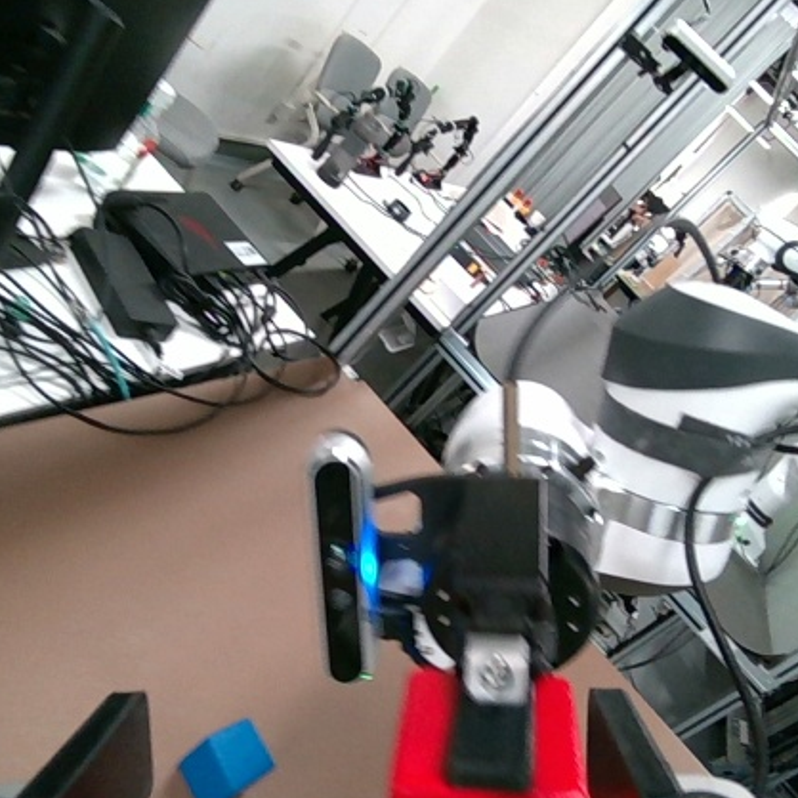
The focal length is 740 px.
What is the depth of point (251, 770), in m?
0.641
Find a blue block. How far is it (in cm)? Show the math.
Pixel: (230, 760)
Edge pixels: (189, 787), (262, 743)
Span in the image = sqrt((262 - 189)**2 + (787 - 743)**2) = 85 px
Actual span ~ 7.0 cm
Distance from the camera = focal length * actual span / span in the image = 740 * 7.0 / 85 = 60.9 cm
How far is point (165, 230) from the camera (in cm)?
116.1
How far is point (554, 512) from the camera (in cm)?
35.6
